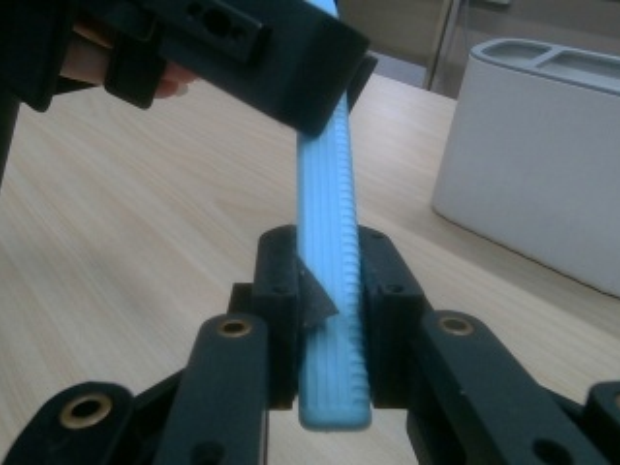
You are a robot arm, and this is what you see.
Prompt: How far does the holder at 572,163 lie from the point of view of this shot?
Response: about 23.9 cm

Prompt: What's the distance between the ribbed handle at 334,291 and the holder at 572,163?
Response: about 21.7 cm

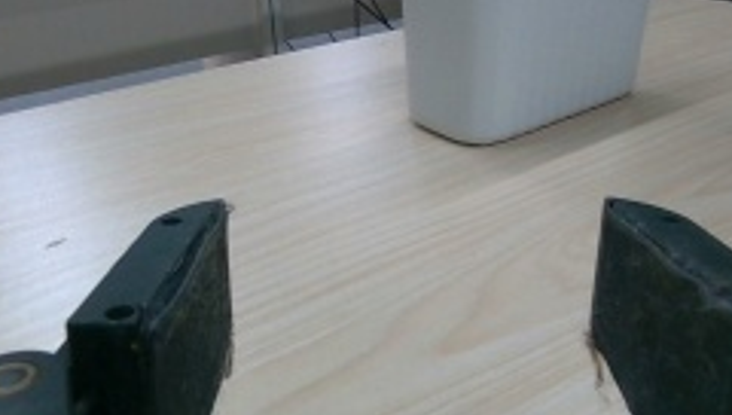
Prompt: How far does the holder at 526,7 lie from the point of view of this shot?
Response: about 31.8 cm

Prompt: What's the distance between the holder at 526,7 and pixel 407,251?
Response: about 13.9 cm

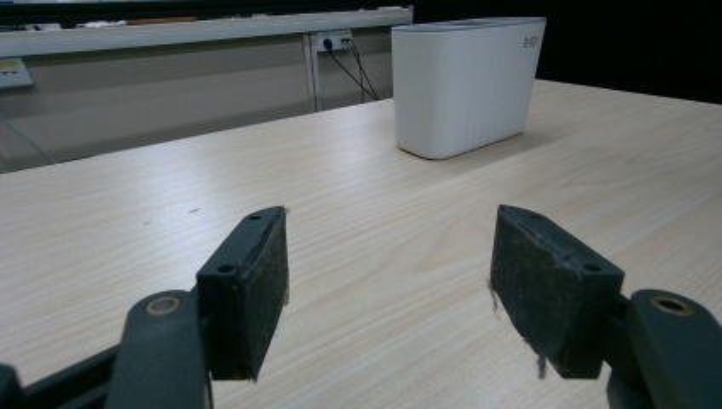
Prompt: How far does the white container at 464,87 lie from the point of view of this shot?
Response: about 31.4 cm

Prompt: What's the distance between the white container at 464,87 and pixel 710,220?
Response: about 19.3 cm

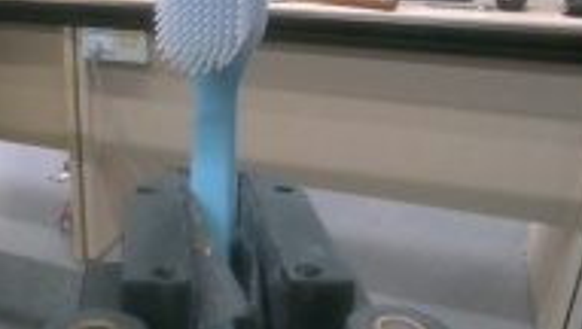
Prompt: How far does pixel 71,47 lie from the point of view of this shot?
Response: about 154.5 cm

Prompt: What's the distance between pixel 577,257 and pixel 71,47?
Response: about 121.4 cm

